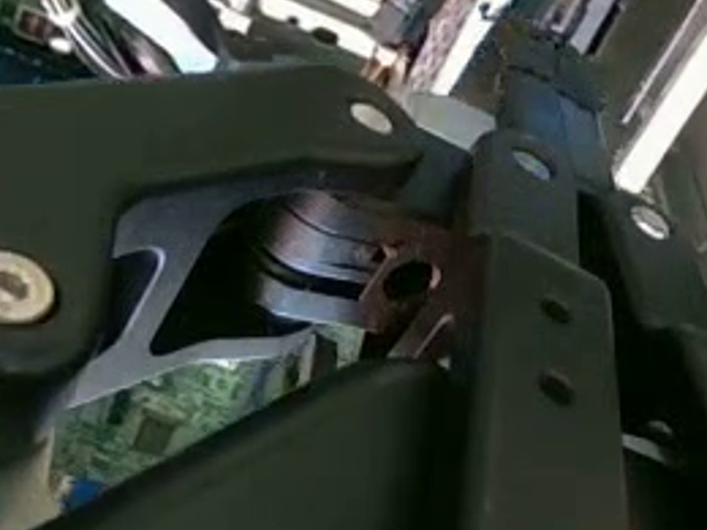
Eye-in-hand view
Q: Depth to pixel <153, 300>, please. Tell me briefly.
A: The camera depth at pixel <153, 300> is 10.3 centimetres.
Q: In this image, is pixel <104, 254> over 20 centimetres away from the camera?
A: no
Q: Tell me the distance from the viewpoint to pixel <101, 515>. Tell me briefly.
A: Pixel <101, 515> sits 6.7 centimetres from the camera.
